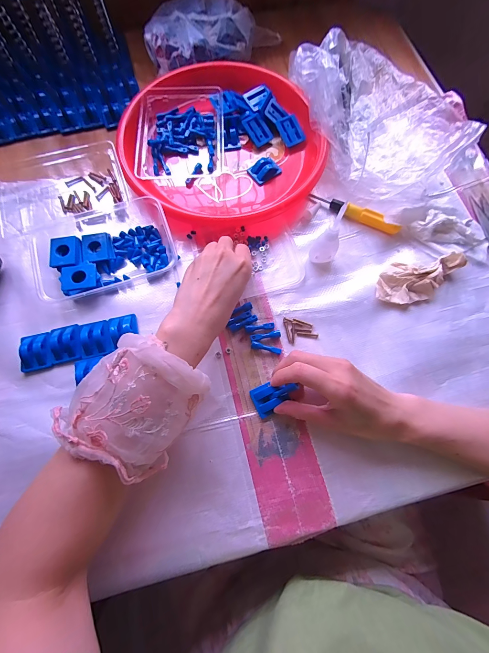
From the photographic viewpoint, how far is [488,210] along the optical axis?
0.421m

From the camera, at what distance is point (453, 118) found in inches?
15.19

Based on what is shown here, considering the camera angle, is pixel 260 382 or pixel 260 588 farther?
pixel 260 588

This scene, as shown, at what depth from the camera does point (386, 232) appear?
0.397m

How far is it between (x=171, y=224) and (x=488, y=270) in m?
0.440

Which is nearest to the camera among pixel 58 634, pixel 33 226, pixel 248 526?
pixel 58 634

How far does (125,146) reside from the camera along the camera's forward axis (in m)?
0.405

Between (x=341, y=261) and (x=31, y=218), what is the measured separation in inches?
17.61

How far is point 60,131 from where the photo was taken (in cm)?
46.3

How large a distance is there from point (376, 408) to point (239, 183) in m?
0.346

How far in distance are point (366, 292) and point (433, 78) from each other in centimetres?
47.1

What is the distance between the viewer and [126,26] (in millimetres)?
536

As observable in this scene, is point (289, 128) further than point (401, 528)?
Yes

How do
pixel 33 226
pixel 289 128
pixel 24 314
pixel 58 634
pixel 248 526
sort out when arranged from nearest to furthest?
pixel 58 634 → pixel 248 526 → pixel 24 314 → pixel 33 226 → pixel 289 128

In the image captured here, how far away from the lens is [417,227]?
38.9 cm

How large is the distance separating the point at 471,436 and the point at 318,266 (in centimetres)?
25.1

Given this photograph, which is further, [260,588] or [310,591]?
[260,588]

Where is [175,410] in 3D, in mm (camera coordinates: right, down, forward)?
(-59, 72, 245)

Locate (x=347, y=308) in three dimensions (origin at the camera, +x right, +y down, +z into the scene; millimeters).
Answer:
(134, -24, 370)

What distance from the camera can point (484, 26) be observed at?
2.480 feet

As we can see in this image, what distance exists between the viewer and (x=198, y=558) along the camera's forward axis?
0.927ft

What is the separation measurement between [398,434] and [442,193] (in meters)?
0.372

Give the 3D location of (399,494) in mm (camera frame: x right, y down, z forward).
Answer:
(166, 179, 305)
